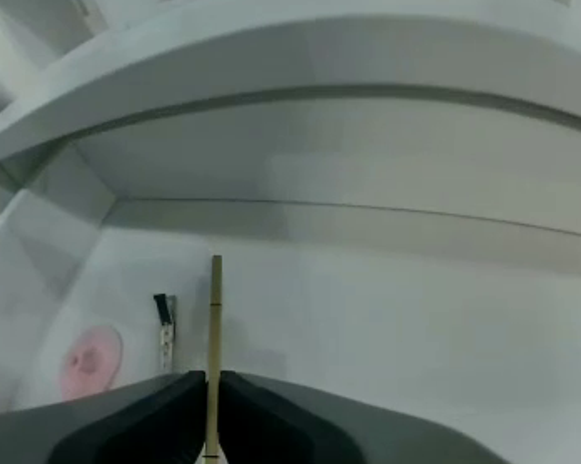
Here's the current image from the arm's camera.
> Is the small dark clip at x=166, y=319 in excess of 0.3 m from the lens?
No.
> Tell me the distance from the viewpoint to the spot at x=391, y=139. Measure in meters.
The camera is 0.135 m from the spot at x=391, y=139.
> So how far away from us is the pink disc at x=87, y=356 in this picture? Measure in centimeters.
Its depth is about 12.2 cm.
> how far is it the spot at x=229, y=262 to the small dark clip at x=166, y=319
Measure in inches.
About 2.2 in.
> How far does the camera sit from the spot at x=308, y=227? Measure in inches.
I'd estimate 6.9 in.
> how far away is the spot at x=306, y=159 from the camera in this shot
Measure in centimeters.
Depth: 15.4 cm.
